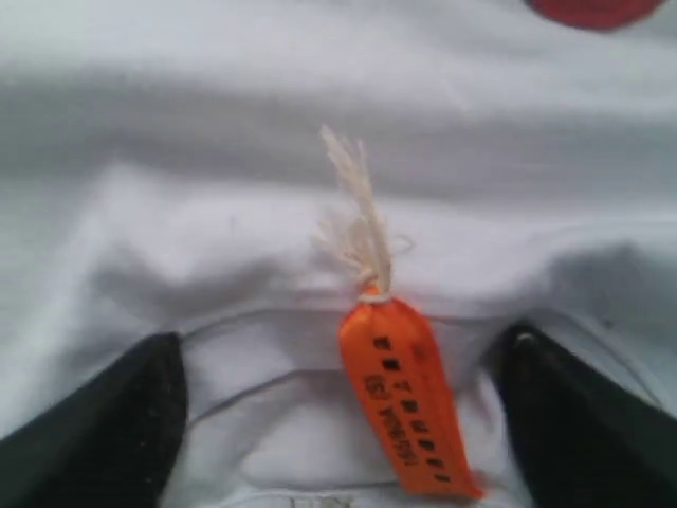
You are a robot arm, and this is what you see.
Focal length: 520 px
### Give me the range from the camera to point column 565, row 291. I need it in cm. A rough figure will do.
10cm

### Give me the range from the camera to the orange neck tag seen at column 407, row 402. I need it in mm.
99mm

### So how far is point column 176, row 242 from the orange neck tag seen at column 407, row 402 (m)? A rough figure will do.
0.06m

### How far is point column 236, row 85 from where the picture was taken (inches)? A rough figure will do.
4in

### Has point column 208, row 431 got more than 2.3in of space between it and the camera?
yes

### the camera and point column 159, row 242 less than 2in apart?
no

